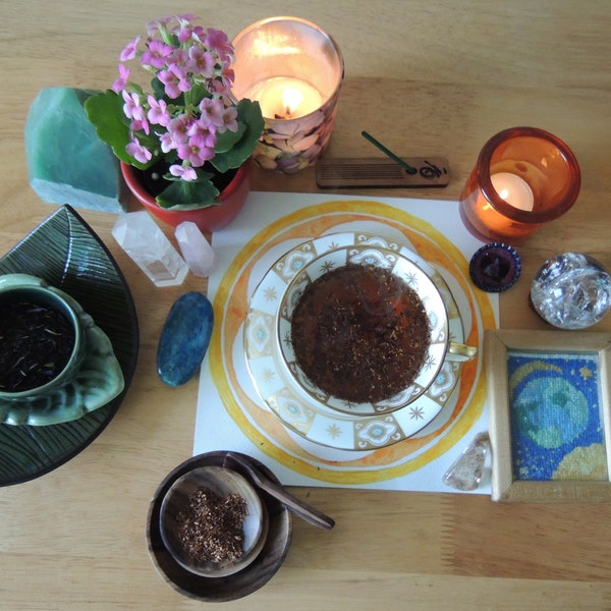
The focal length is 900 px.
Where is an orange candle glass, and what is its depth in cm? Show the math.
Location: (519, 184)
Opposite edges: (467, 228), (565, 145)
Span in the image = √((565 - 467)² + (228 - 145)²) = 128 px
Real span ≈ 8.5 cm
Distance = focal length · real span / span in the image = 900 · 8.5 / 128 = 59.8 cm
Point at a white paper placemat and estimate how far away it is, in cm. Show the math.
Location: (228, 359)
Opposite edges: (324, 195), (348, 486)
Span in the image = √((348 - 324)² + (486 - 195)²) = 292 px
Real span ≈ 19.5 cm
Distance = focal length · real span / span in the image = 900 · 19.5 / 292 = 60.1 cm
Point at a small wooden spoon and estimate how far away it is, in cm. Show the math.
Location: (282, 494)
Opposite edges: (226, 454), (330, 529)
Span in the image = √((330 - 226)² + (529 - 454)²) = 128 px
Real span ≈ 7.7 cm
Distance = focal length · real span / span in the image = 900 · 7.7 / 128 = 54.1 cm
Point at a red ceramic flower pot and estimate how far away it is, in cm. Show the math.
Location: (201, 214)
Opposite edges: (134, 196), (243, 203)
Span in the image = √((243 - 134)² + (203 - 196)²) = 109 px
Real span ≈ 7.0 cm
Distance = focal length · real span / span in the image = 900 · 7.0 / 109 = 57.8 cm
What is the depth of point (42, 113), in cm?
60.3
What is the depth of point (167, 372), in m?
0.584
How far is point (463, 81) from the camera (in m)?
0.642
